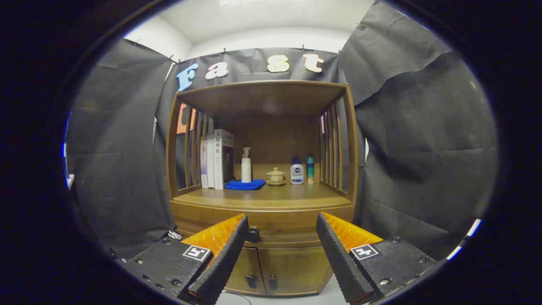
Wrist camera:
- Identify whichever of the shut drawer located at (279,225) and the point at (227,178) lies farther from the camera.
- The point at (227,178) is the farther one.
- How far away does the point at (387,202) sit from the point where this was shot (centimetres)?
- It's 66.9cm away.
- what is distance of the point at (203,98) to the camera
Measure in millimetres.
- Around 444mm.
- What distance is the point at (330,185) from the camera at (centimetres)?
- Depth: 54.5cm.
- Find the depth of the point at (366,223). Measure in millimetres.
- 802mm, roughly.
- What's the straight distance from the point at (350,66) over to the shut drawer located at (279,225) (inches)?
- Around 57.1in, point to point.
